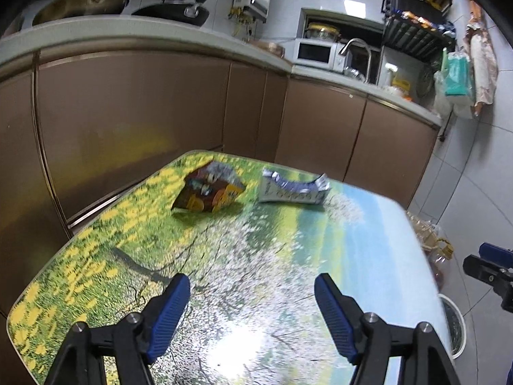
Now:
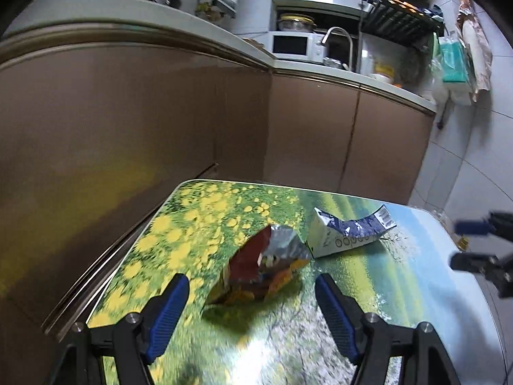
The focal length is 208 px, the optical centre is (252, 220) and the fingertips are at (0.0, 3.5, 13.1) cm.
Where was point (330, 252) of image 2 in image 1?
[270, 199]
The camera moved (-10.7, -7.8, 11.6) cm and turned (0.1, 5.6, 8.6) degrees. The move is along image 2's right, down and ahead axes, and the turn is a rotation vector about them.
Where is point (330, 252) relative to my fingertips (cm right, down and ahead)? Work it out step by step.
Match in image 1: (270, 199)
Lens distortion: small
With the camera's turn undone = (270, 199) rotated by (-0.1, -5.6, -8.6) degrees = (246, 198)
Shift in x = 246 - 330 = -84 px
Pixels from centre = 246 - 252 = -6 px
Depth = (focal length · move right - pixels from centre · move ahead) / shift = (208 · (-10.7) - (-6) · 11.6) / (-84) = (-2225.6 - (-69.6)) / (-84) = -2156 / (-84) = 25.7 cm
Right of the camera ≈ 10.2 cm
Down from the camera ≈ 4.3 cm
Offset = (right, down, depth) - fingertips = (10.2, 4.3, 25.7) - (0.0, 3.5, 13.1) = (10.2, 0.8, 12.6) cm
Would the fingertips close on that exact spot? no
